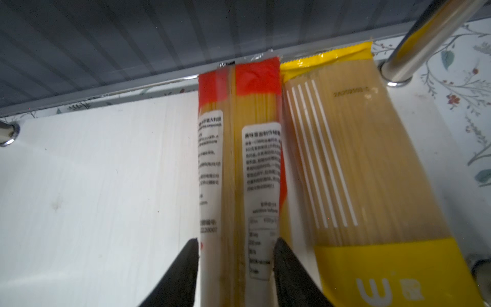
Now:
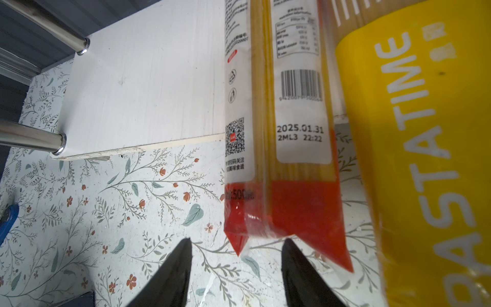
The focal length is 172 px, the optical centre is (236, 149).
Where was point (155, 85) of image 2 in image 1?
[103, 224]
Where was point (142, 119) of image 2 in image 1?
[79, 274]
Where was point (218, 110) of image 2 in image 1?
hidden
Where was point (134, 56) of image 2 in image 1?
[79, 172]
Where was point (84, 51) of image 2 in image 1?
[10, 141]
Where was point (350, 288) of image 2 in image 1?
out of view
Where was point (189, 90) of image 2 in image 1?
[148, 243]
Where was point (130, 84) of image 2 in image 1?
[69, 212]
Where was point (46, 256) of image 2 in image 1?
out of view
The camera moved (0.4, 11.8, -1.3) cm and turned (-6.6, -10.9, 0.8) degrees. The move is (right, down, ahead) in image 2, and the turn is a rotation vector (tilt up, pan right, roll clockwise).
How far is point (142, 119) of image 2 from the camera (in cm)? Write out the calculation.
In image 1: (79, 274)
Lens distortion: small, but non-square pixels can throw off triangulation
Estimated depth ≈ 19.9 cm
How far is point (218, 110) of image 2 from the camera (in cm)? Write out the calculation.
In image 1: hidden, so can't triangulate
Estimated depth ≈ 16.5 cm
